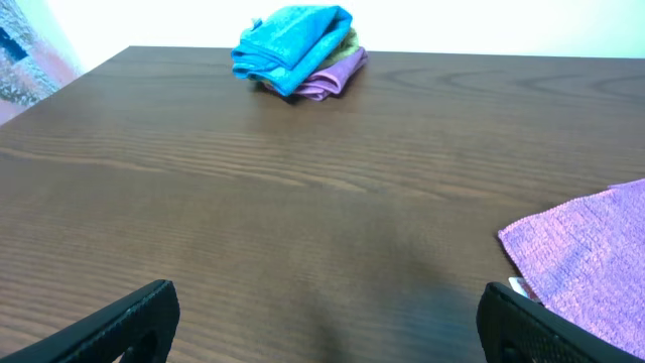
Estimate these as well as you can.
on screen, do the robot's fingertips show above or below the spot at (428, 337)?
Above.
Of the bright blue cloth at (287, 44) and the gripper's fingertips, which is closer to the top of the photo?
The bright blue cloth at (287, 44).
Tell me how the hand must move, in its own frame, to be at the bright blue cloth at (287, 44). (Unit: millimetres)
Left: 46 millimetres, up: 47 millimetres, forward: 362 millimetres.
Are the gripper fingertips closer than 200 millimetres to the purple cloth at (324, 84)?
No.
